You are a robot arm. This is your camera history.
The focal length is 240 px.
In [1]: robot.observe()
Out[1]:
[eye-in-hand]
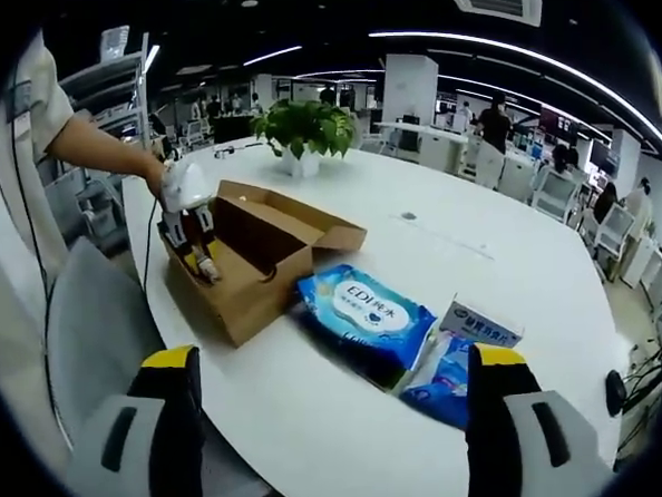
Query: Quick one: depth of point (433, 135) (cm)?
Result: Maybe 267 centimeters.
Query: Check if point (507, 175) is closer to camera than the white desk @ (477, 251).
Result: no
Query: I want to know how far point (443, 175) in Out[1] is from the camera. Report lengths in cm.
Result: 94 centimeters, roughly.
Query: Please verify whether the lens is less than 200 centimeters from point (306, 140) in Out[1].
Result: yes
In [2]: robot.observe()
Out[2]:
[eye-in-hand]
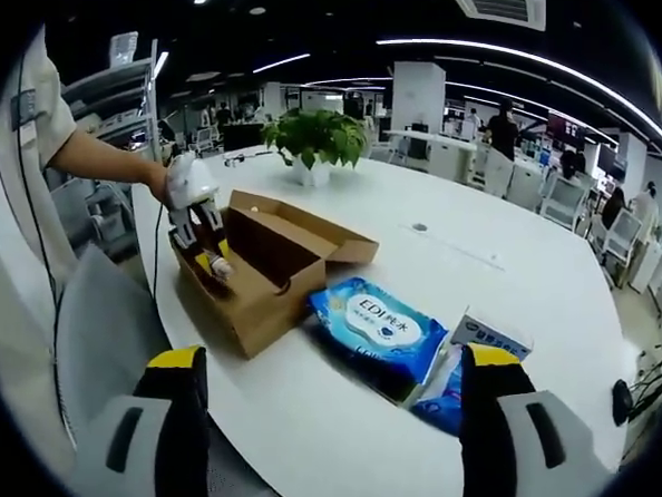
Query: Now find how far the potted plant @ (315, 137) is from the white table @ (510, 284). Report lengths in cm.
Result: Around 70 centimeters.
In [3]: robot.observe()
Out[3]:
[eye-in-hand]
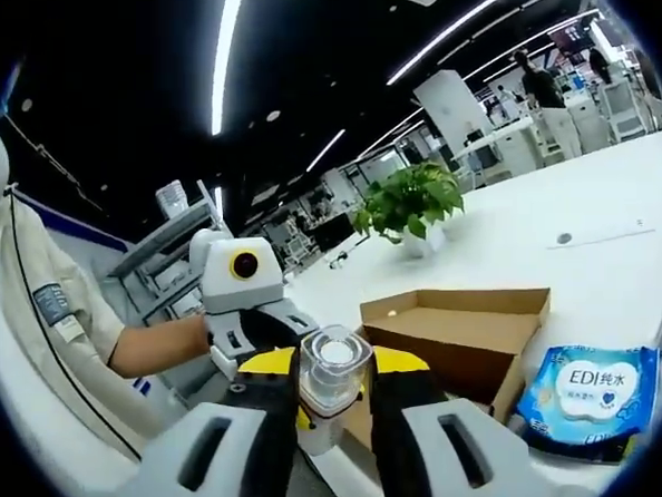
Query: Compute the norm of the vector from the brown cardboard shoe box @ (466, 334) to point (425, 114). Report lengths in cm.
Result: It's about 623 centimeters.
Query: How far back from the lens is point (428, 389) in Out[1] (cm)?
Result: It's about 20 centimeters away.
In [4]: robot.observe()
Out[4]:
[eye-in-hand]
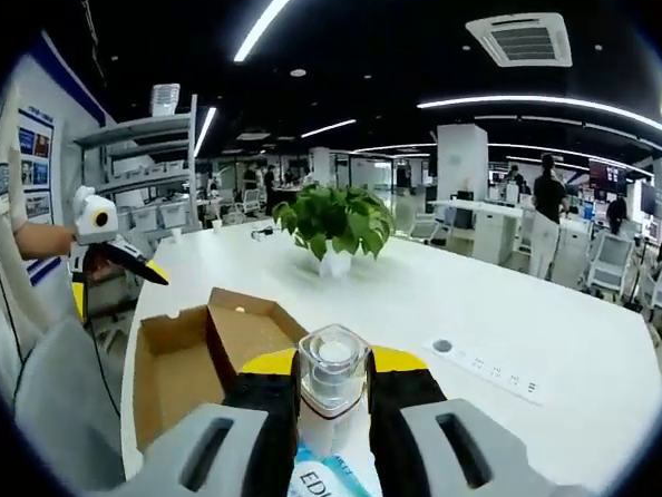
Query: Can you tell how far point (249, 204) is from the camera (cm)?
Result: The camera is 548 centimeters from point (249, 204).
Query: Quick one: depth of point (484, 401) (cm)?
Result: 25 centimeters.
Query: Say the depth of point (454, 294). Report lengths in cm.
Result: Point (454, 294) sits about 59 centimeters away.
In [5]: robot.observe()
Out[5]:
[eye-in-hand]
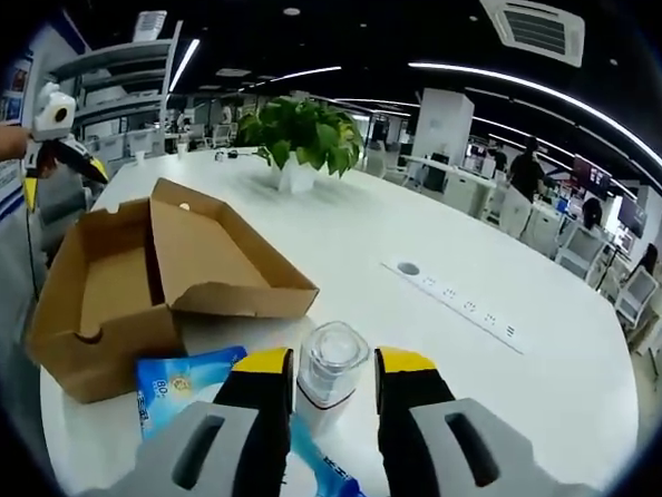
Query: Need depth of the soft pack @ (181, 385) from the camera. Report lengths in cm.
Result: 13 centimeters, roughly.
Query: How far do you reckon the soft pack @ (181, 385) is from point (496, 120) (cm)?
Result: About 679 centimeters apart.
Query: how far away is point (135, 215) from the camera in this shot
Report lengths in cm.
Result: About 30 centimeters from the camera.
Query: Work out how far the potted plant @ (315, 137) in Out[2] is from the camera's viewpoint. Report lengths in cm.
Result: About 71 centimeters.
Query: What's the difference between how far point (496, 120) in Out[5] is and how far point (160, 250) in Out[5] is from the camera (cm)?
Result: Something like 400 centimeters.
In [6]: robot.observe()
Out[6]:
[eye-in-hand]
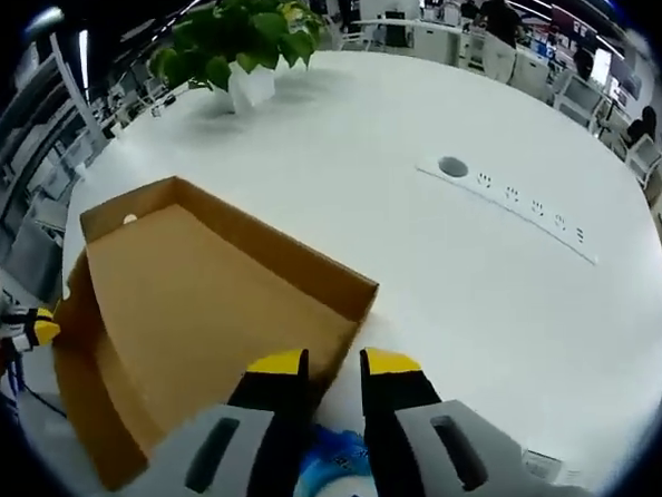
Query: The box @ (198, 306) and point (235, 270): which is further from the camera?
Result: Probably point (235, 270).
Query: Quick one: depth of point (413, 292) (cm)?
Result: Estimated at 19 centimeters.
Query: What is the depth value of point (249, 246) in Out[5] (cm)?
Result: I'd say 34 centimeters.
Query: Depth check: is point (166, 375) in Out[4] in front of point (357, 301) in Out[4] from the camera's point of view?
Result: yes
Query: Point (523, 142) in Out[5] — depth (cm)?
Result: The camera is 409 centimeters from point (523, 142) in Out[5].
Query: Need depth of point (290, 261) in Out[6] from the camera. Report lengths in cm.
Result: It's roughly 18 centimeters from the lens.
